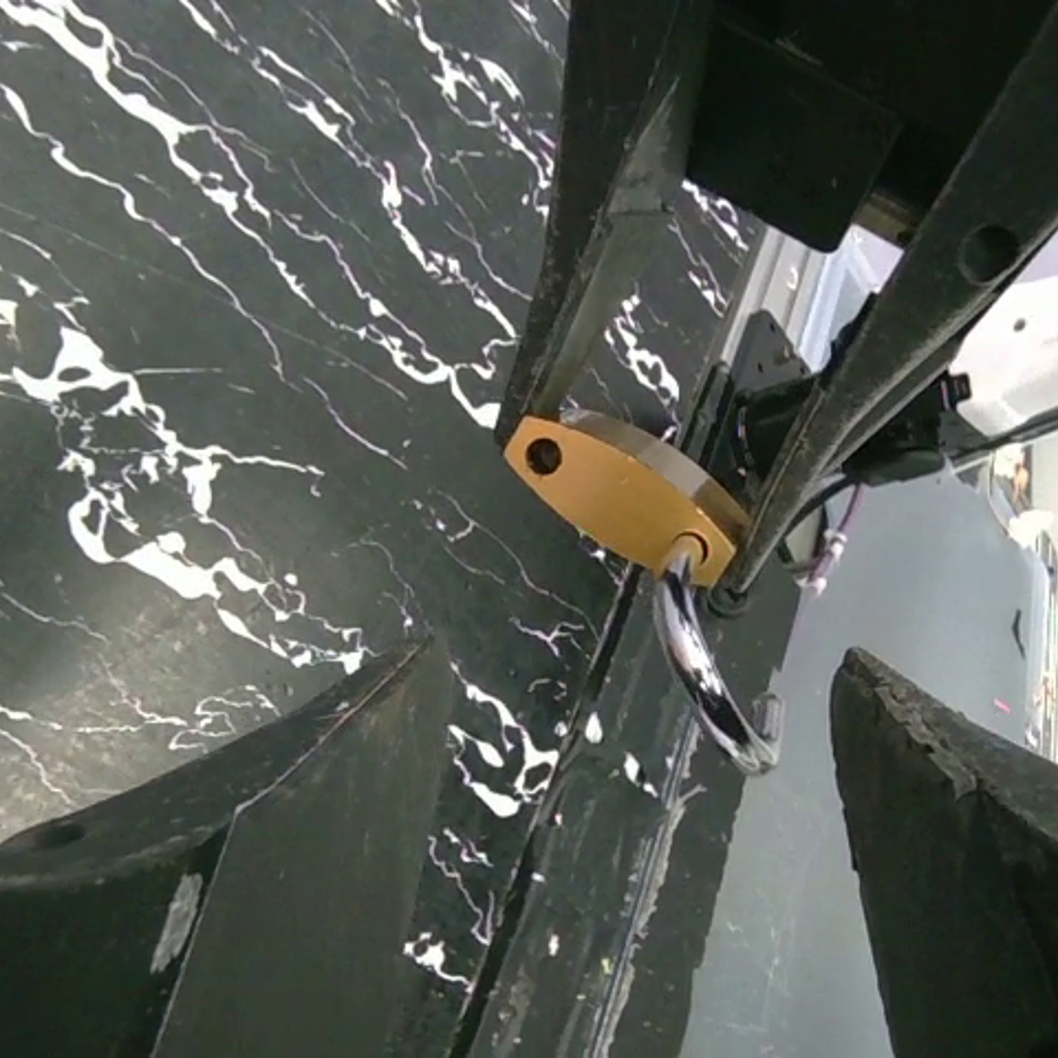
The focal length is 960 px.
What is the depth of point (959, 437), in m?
0.493
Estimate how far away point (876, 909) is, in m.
0.106
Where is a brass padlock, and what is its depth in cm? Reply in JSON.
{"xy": [633, 494], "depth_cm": 17.9}
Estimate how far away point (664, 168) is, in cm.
18.5
